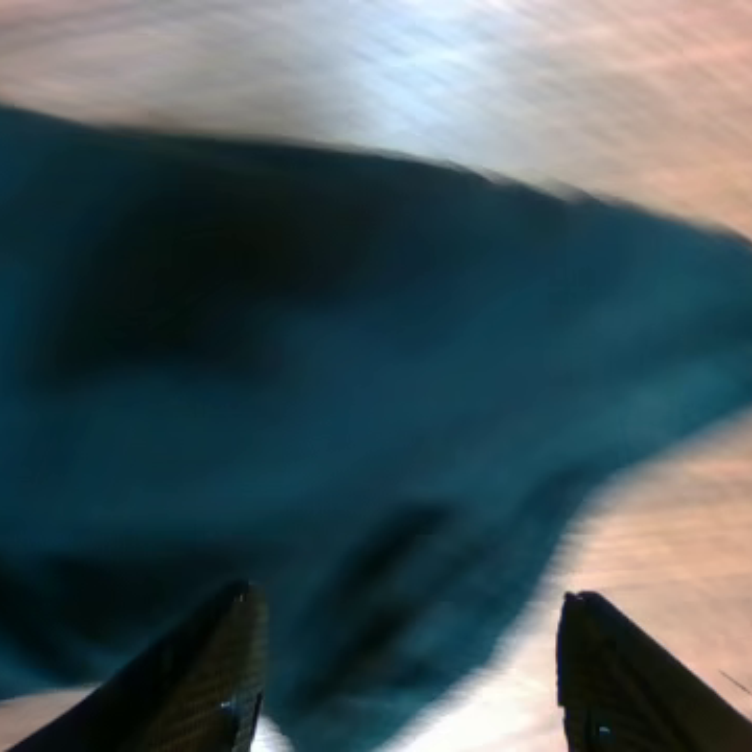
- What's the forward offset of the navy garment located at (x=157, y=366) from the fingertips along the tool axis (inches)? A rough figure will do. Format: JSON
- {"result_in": 4}
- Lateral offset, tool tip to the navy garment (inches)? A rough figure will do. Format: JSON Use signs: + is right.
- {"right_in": -3}
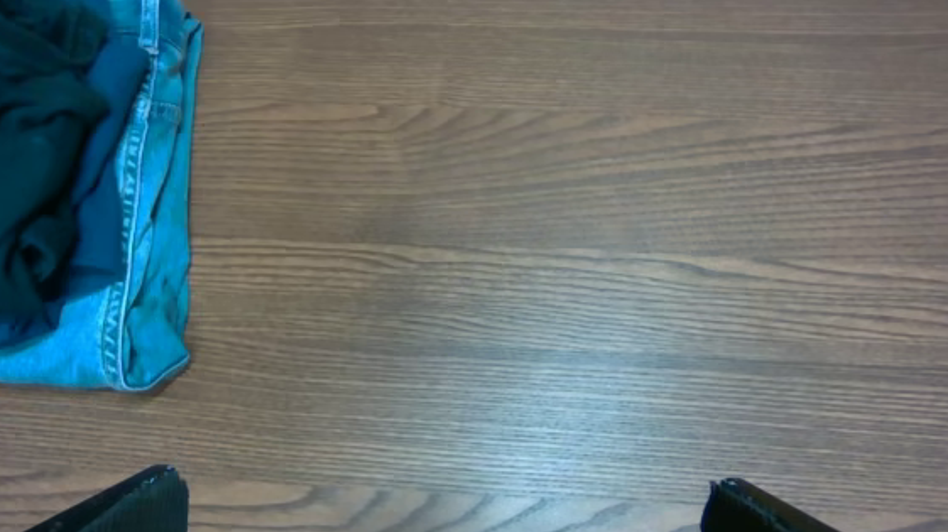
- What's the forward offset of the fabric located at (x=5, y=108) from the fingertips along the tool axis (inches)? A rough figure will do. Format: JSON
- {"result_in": 10}
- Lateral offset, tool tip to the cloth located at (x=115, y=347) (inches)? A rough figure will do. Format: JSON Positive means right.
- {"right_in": -8}
